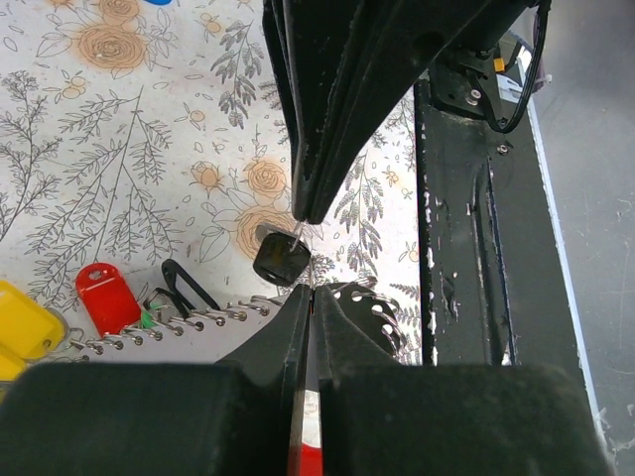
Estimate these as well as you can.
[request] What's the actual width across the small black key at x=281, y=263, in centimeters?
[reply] 2.4 cm
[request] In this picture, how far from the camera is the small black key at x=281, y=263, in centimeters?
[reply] 18.9 cm
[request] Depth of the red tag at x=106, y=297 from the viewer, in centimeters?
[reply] 19.5 cm
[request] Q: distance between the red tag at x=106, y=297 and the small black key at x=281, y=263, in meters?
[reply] 0.092 m
